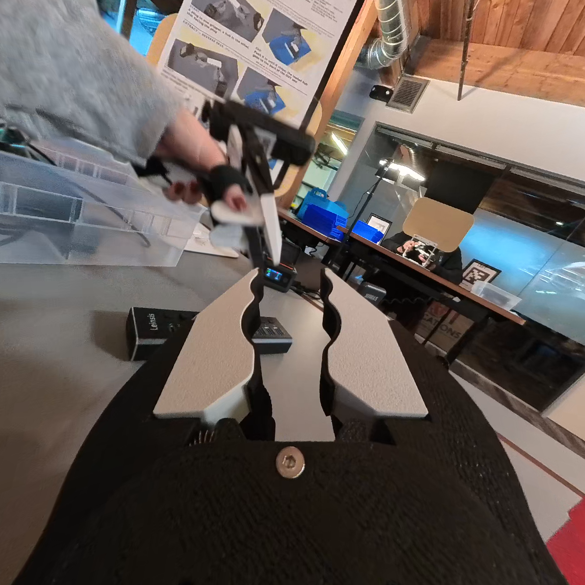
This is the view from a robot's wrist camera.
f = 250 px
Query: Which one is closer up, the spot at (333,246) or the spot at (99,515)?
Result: The spot at (99,515) is nearer.
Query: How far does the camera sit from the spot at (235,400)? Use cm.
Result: The camera is 7 cm from the spot at (235,400).
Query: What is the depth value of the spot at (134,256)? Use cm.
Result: The spot at (134,256) sits about 32 cm away.
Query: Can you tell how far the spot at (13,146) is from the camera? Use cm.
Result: 28 cm, roughly.
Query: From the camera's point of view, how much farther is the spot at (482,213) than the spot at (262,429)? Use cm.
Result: 295 cm behind.
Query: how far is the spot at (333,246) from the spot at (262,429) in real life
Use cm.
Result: Best guess: 193 cm.
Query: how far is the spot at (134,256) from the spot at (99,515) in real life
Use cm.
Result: It comes to 33 cm.
